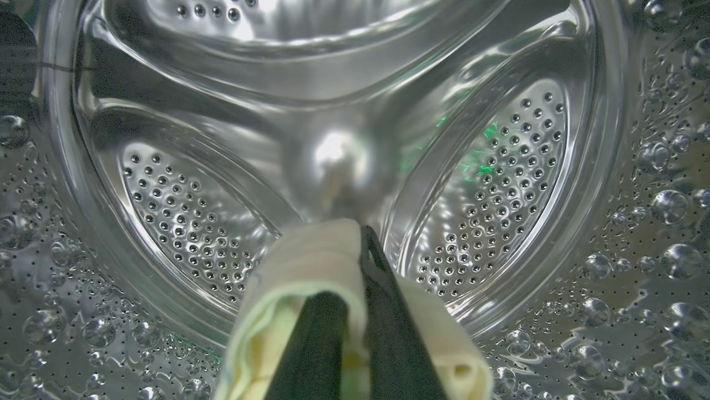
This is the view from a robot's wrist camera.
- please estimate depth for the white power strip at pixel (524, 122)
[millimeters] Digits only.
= can't see any white power strip
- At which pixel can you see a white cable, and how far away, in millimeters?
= no white cable in this image
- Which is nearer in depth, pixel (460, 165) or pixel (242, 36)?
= pixel (242, 36)
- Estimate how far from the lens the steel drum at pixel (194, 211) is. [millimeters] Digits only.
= 275
